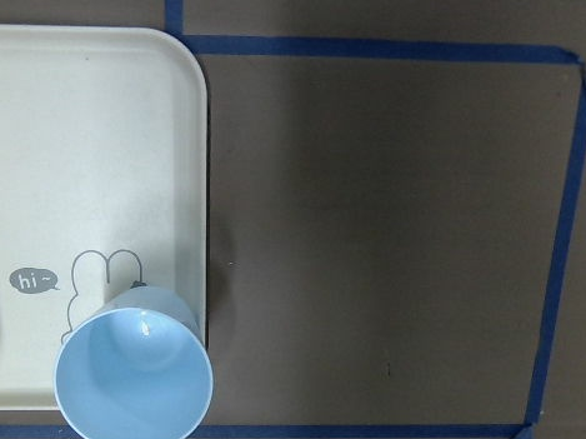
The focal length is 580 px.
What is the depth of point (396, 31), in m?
0.32
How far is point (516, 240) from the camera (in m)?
0.36
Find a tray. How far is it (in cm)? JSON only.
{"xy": [59, 195], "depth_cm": 33.7}
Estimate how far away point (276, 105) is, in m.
0.33
